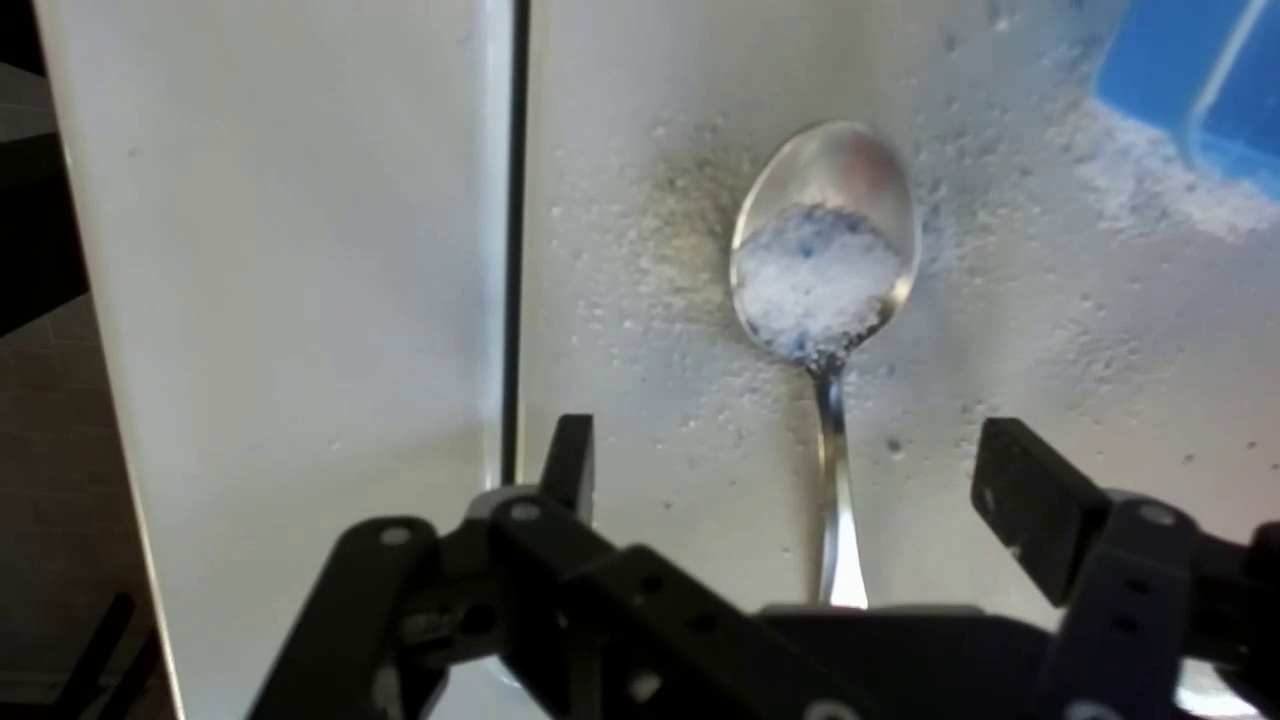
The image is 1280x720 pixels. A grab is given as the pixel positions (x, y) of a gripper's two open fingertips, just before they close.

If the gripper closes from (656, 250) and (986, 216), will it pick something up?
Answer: No

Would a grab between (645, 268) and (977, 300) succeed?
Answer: Yes

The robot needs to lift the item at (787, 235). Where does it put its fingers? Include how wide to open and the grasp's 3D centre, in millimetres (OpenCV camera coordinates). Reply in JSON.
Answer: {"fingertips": [[673, 244], [961, 273]], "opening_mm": 59, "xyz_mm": [35, -21, 147]}

